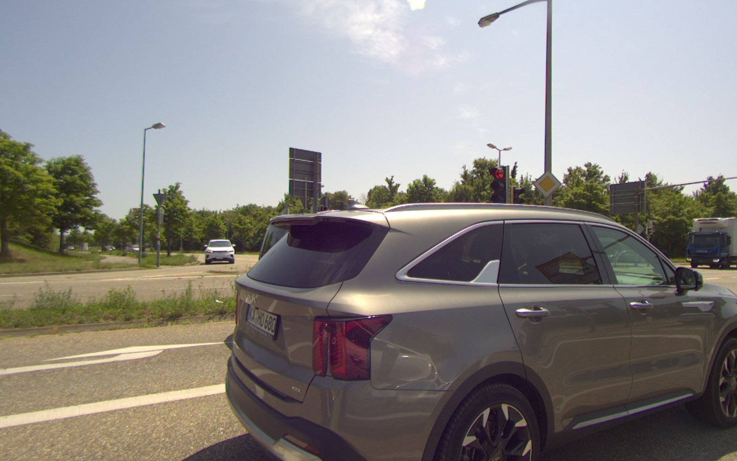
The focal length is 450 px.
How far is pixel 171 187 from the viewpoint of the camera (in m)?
39.8

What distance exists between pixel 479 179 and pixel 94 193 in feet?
145

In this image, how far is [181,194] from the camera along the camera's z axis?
132 feet

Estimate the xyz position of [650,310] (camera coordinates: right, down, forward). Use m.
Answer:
(1.89, 0.51, 3.05)

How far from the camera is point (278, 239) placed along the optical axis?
7.98 feet

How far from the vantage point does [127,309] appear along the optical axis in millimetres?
7334

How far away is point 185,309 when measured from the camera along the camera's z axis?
306 inches

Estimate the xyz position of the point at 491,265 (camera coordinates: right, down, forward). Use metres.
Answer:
(1.12, 0.30, 4.12)

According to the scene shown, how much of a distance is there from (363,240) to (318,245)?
0.23 m

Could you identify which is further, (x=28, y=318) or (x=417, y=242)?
(x=28, y=318)

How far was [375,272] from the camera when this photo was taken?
2.16m

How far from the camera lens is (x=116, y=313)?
7313mm

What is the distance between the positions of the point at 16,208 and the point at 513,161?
58093 millimetres

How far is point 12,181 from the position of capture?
25.2 m

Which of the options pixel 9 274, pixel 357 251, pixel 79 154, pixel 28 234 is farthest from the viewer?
pixel 28 234

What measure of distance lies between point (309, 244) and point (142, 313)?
6.26 metres

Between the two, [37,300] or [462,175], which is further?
[462,175]

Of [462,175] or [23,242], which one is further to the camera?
[462,175]

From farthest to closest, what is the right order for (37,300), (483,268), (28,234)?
(28,234), (37,300), (483,268)

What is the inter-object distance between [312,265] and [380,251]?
35 cm

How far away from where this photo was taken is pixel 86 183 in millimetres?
35251

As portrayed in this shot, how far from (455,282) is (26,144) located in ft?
103

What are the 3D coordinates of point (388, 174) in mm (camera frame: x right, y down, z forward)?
(3082, -8293, 70084)
